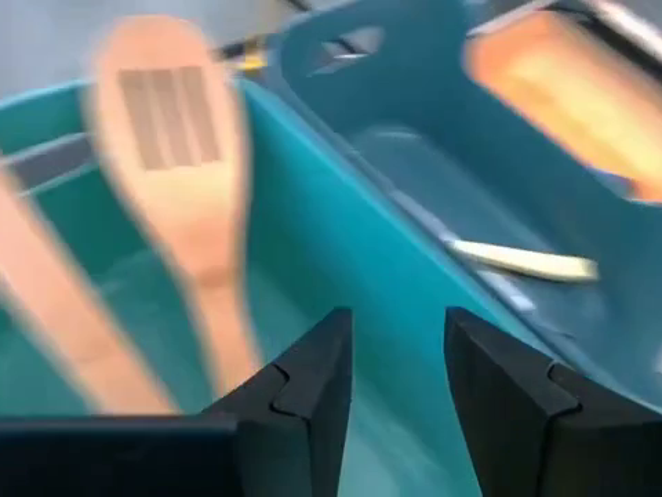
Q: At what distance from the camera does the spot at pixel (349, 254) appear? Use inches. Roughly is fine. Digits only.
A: 8
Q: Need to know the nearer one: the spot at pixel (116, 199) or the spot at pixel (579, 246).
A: spot at pixel (116, 199)
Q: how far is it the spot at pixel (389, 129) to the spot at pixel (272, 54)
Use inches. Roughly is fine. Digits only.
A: 6
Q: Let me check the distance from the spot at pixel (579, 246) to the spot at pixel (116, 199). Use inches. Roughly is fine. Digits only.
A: 13
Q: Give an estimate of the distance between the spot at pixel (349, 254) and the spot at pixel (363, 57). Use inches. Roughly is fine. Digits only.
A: 7
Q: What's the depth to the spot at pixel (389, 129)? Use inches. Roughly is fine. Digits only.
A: 15
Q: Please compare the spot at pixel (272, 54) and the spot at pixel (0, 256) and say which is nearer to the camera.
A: spot at pixel (0, 256)
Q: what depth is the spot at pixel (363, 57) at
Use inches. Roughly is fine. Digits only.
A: 12
